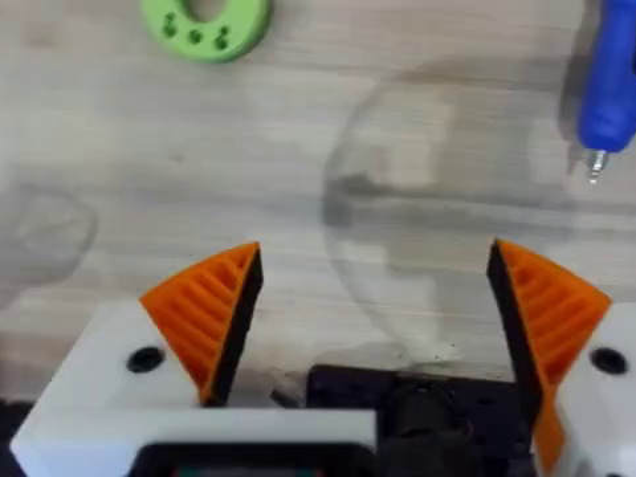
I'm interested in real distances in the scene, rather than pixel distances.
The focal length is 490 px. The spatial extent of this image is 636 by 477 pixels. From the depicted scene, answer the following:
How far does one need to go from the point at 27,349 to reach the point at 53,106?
224mm

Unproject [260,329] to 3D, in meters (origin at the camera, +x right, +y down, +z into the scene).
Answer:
(-0.049, 0.079, 0.432)

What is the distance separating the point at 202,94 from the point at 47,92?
0.126 metres

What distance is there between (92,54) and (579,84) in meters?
0.373

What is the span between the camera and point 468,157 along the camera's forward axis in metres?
0.367

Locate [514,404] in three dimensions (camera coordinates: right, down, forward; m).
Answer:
(0.168, 0.142, 0.401)

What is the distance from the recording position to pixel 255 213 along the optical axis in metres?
0.406

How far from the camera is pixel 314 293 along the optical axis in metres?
0.416

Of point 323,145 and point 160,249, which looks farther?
point 160,249

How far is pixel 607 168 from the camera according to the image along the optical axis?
1.156 ft

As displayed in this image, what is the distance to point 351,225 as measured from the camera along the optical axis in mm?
396

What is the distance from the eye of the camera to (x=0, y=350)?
0.478 m

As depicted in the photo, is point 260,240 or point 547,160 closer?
point 547,160

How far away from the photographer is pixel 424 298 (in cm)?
40.2

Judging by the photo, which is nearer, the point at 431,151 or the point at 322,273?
the point at 431,151

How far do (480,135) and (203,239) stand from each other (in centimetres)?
24.1

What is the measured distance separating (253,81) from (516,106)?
20.1 cm

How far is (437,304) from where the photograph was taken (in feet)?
1.318

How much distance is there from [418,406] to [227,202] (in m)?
0.228

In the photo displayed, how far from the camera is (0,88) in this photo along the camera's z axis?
413mm

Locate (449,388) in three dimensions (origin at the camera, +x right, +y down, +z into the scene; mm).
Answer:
(113, 129, 409)
